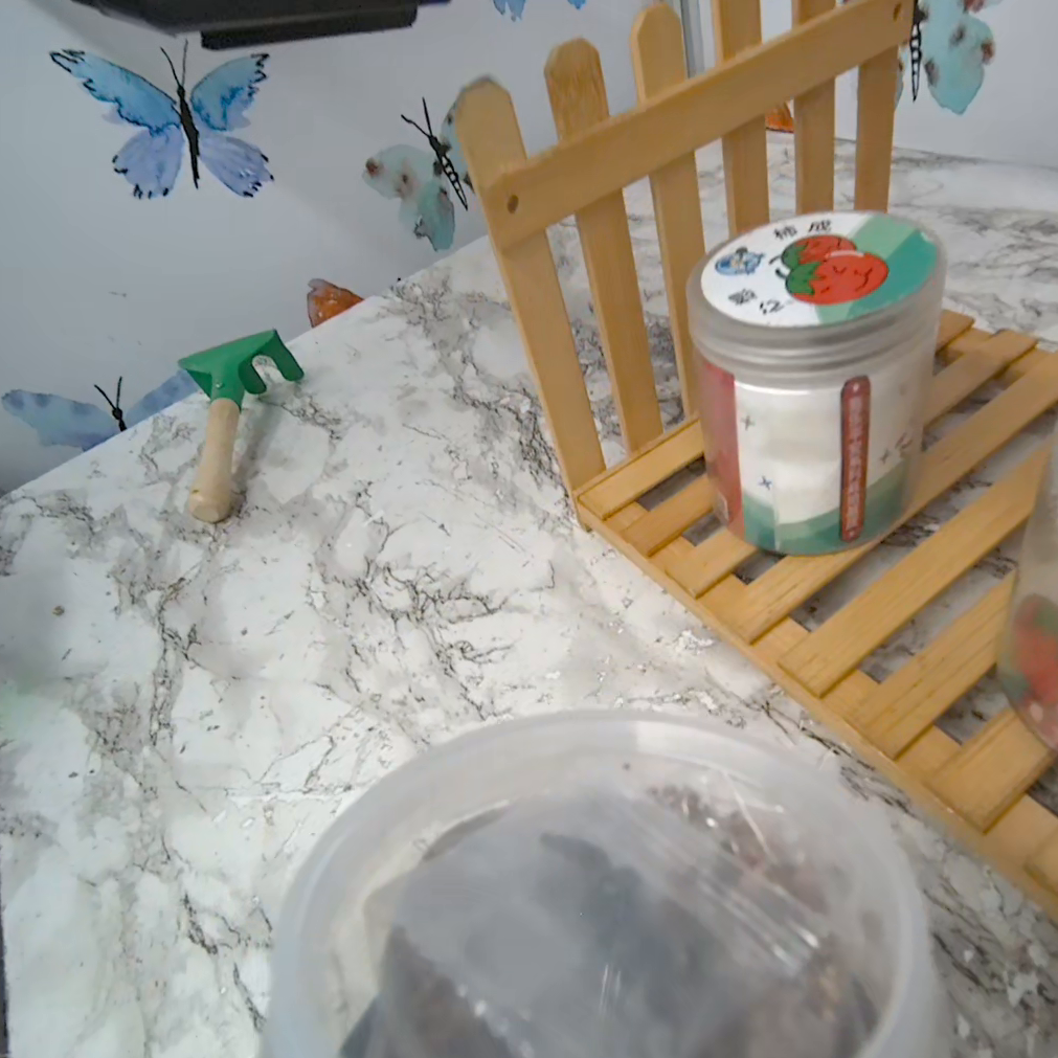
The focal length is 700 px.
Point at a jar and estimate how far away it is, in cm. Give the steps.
Position in the image: (817, 294)
Opposite edges: (698, 382), (927, 382)
Apparent size = 927 - 698 = 229 px
Real size ~ 7.5 cm
Distance = focal length * real size / apparent size = 700 * 7.5 / 229 = 22.9 cm
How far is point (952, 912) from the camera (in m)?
0.203
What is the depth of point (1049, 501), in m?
0.173
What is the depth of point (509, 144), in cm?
24.0
